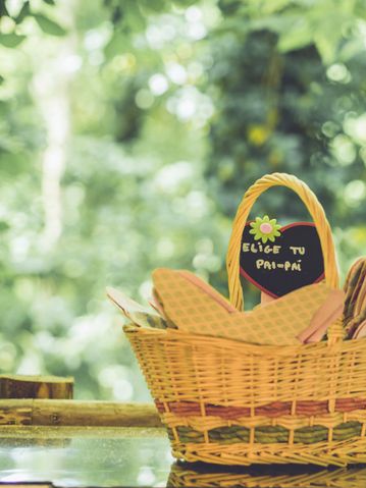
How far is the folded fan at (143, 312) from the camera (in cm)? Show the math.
Edges: (105, 290), (173, 327)
Actual size: about 8.8 cm
Apparent size = sqrt((173 - 105)^2 + (327 - 290)^2) = 77 px
Focal length: about 2040 px
Distance from the camera = focal length * actual size / apparent size = 2040 * 8.8 / 77 = 233.1 cm
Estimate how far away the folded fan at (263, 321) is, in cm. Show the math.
Edges: (154, 290), (343, 306)
Actual size: about 20.8 cm
Apparent size = sqrt((343 - 154)^2 + (306 - 290)^2) = 190 px
Distance from the camera = focal length * actual size / apparent size = 2040 * 20.8 / 190 = 223.3 cm
